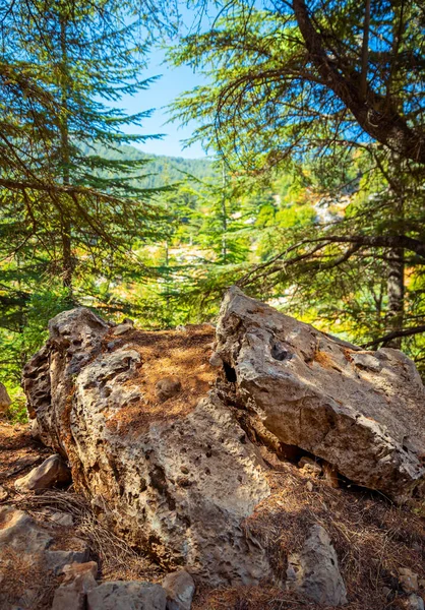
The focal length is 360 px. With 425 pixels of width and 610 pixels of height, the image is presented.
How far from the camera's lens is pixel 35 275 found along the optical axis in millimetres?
7305

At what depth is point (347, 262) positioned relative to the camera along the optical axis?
18.0 feet

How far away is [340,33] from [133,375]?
161 inches

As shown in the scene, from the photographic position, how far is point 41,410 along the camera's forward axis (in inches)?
127

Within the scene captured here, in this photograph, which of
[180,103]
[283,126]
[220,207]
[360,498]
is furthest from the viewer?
[220,207]

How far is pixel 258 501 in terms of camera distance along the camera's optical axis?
2115 mm

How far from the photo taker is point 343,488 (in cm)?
240

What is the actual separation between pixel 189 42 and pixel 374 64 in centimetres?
213

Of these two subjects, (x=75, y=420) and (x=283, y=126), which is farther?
(x=283, y=126)

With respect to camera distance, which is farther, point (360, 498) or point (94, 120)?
point (94, 120)

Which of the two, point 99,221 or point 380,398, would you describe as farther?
point 99,221

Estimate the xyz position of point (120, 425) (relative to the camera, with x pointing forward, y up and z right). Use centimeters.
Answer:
(242, -82, -63)

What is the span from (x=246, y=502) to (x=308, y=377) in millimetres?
934

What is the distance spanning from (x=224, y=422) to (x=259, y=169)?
4.11m

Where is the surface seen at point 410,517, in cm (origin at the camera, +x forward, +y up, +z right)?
(232, -139, 129)

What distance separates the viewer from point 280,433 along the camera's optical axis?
7.99 ft

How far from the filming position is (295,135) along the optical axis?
495 centimetres

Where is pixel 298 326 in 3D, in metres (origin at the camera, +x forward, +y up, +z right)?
(3.10, -0.19, 0.75)

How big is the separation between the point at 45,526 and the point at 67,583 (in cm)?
56

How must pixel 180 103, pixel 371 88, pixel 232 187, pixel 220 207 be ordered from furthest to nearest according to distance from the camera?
pixel 220 207
pixel 232 187
pixel 180 103
pixel 371 88

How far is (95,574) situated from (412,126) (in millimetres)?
4740

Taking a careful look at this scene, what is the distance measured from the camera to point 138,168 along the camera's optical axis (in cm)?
932

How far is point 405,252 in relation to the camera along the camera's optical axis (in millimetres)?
6711
